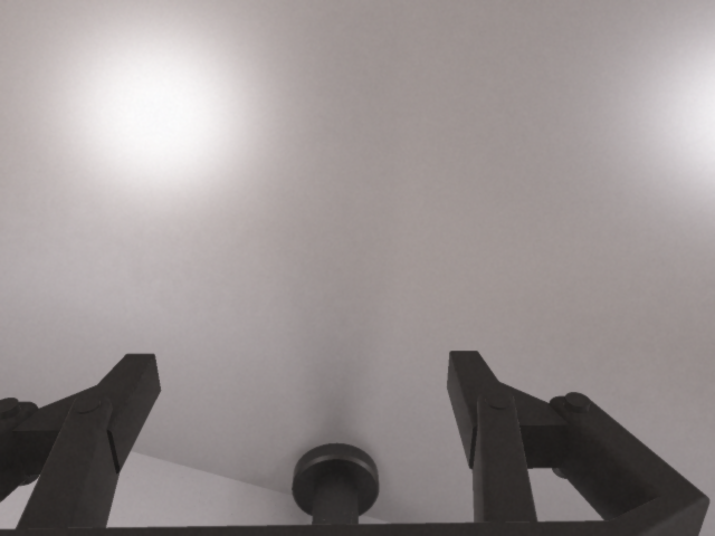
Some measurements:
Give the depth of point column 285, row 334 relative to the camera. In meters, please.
About 0.524 m from the camera.
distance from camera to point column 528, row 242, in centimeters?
About 49.7 cm.
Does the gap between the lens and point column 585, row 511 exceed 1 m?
No
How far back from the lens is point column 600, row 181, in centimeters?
It's roughly 47.8 cm from the lens.
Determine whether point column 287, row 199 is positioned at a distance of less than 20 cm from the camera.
No
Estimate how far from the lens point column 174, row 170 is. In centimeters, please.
The camera is 46.2 cm from point column 174, row 170.
